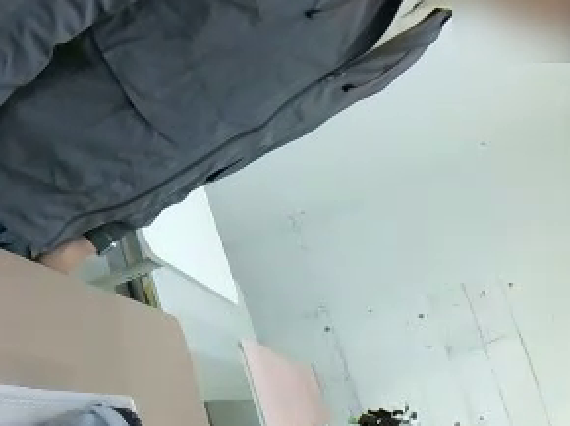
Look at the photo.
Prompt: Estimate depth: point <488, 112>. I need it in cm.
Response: 393.4 cm

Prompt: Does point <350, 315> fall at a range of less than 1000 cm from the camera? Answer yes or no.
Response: yes

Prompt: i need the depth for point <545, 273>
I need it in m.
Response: 4.001 m

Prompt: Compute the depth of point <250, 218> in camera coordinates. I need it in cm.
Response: 451.7 cm

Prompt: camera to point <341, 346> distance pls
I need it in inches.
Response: 167.1 in

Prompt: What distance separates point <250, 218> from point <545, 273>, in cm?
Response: 184.8 cm

